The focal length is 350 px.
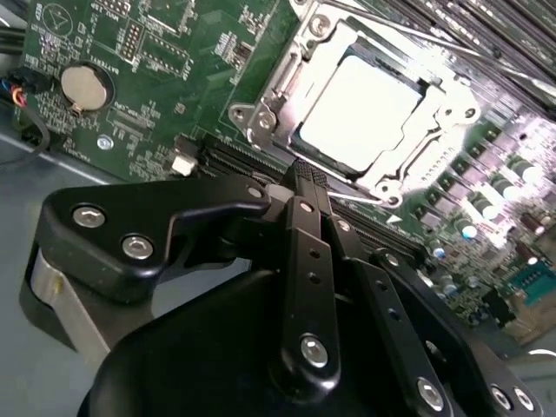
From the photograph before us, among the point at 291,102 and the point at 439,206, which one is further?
the point at 439,206

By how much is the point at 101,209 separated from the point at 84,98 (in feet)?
0.347

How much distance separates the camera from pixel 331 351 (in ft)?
0.212

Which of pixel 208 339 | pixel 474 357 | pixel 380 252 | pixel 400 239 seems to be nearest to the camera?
pixel 208 339

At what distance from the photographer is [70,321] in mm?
70

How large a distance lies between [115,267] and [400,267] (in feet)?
0.289

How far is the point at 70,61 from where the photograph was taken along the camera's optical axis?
0.153 meters

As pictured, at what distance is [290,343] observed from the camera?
2.44 inches

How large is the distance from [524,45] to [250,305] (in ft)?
0.515

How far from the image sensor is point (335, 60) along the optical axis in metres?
0.144

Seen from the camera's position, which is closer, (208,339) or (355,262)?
(208,339)

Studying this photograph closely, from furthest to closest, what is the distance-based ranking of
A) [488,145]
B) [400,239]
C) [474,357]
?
[400,239] → [488,145] → [474,357]

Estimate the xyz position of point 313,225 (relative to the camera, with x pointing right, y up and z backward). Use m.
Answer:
(0.012, -0.006, -0.109)

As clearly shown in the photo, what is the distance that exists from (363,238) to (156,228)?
0.468 feet

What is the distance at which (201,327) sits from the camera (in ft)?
0.215

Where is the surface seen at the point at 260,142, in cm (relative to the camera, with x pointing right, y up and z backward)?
(-0.8, 3.1, -16.8)

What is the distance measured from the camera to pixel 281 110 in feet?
0.511

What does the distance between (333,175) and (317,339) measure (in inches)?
4.59

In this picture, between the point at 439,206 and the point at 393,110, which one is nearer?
the point at 393,110

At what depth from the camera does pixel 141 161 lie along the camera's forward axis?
178mm

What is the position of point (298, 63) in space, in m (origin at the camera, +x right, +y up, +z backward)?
(0.009, 0.061, -0.146)

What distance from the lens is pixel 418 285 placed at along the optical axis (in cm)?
10.8

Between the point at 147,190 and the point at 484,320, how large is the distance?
237mm
